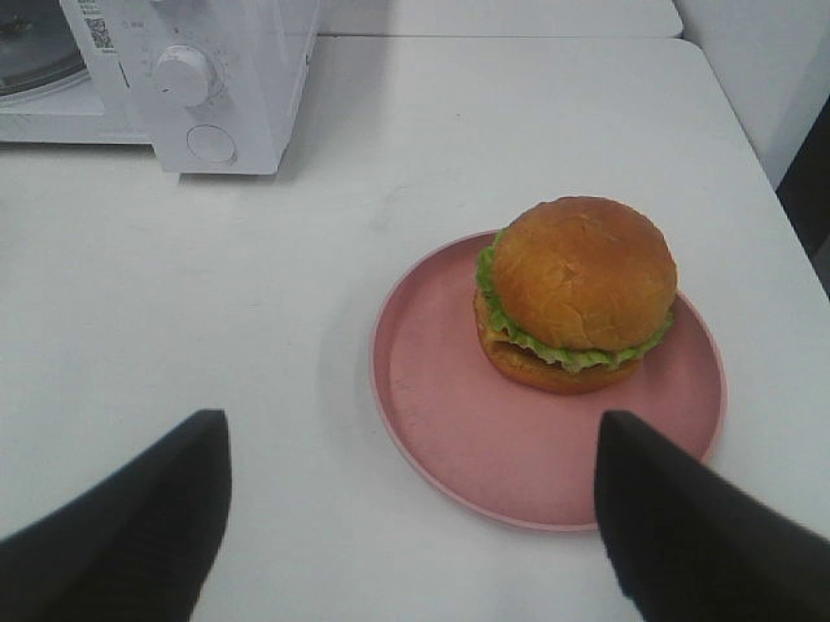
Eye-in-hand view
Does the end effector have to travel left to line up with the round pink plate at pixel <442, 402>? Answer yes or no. No.
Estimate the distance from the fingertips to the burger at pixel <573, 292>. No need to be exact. Approx. 23 cm.
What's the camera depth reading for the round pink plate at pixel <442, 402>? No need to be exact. Approx. 39 cm.
